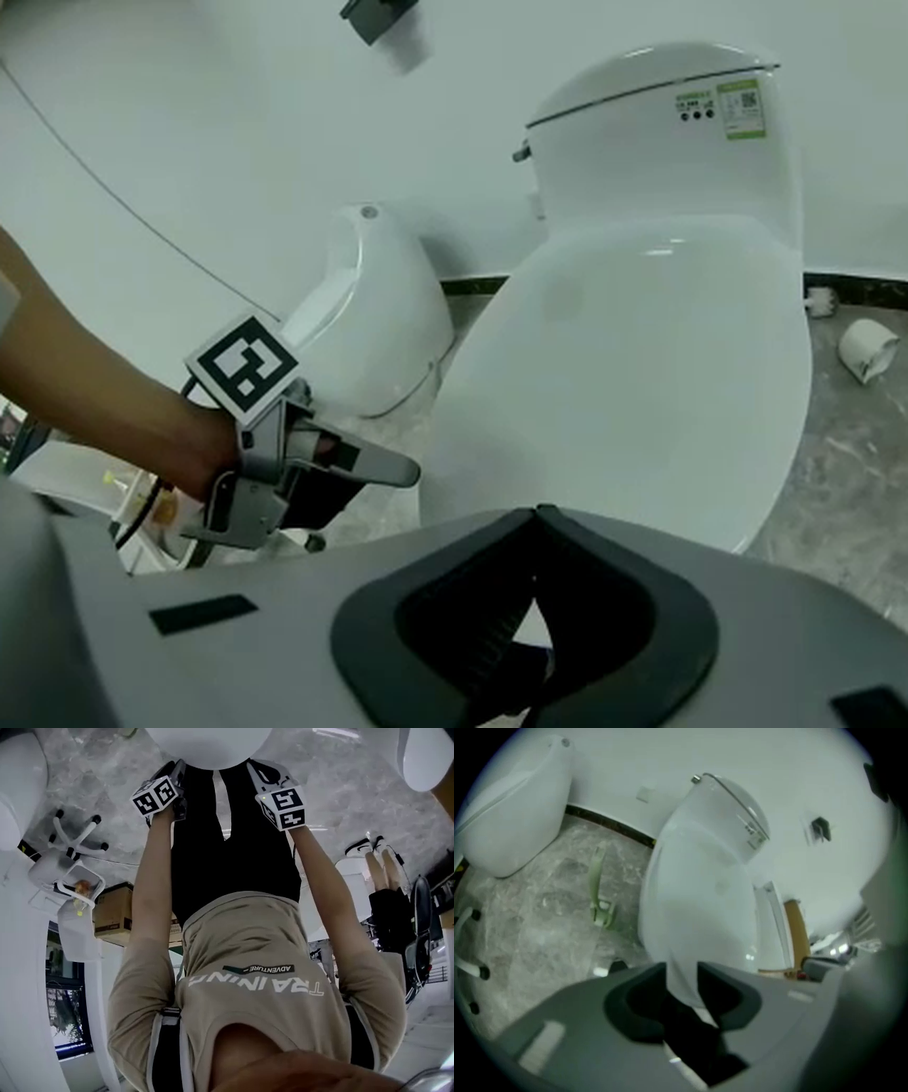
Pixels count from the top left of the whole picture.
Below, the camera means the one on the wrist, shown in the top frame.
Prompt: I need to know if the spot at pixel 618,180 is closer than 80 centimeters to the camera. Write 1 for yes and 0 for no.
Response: 1

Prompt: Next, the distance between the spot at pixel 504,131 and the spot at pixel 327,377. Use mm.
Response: The distance is about 899 millimeters.

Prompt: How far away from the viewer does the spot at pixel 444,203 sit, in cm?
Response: Around 109.9 centimeters.

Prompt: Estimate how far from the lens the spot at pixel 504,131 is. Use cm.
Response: Looks like 73.6 centimeters.

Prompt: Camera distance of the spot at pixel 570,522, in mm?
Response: It's roughly 90 millimeters from the lens.

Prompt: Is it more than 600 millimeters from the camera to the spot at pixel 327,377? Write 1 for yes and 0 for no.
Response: 1

